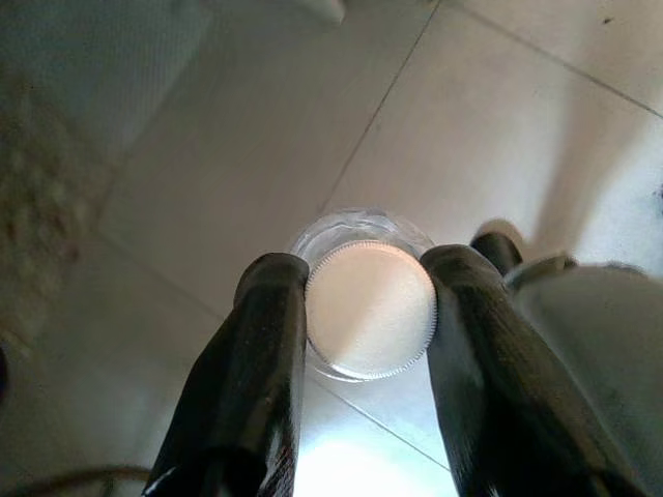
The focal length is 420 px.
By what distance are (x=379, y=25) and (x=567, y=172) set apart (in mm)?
324

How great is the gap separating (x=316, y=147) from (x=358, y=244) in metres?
0.561

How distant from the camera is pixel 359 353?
0.090 metres

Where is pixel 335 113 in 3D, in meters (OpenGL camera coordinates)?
(-0.001, 0.199, -0.618)

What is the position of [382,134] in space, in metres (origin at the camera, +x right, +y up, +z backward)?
(0.067, 0.166, -0.608)

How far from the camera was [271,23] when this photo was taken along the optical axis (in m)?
0.615

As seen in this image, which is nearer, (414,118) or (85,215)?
(414,118)

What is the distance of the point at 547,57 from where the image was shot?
55.2cm

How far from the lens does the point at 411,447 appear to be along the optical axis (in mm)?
671

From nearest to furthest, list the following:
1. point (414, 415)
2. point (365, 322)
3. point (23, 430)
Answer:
point (365, 322), point (414, 415), point (23, 430)

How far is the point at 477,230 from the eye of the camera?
595 millimetres

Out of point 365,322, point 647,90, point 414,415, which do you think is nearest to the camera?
point 365,322

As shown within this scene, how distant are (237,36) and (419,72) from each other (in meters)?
0.274

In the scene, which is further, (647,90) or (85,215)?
(85,215)

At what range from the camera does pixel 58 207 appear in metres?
0.787

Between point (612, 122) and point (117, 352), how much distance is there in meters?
0.916

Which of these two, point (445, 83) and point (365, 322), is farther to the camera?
point (445, 83)

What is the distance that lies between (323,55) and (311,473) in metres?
0.678

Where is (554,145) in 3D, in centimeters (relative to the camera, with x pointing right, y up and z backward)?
(29.0, 13.9, -56.1)

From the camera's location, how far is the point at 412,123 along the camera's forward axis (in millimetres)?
597

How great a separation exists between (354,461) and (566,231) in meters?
0.487

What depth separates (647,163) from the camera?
547mm

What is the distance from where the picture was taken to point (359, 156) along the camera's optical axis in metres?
0.620
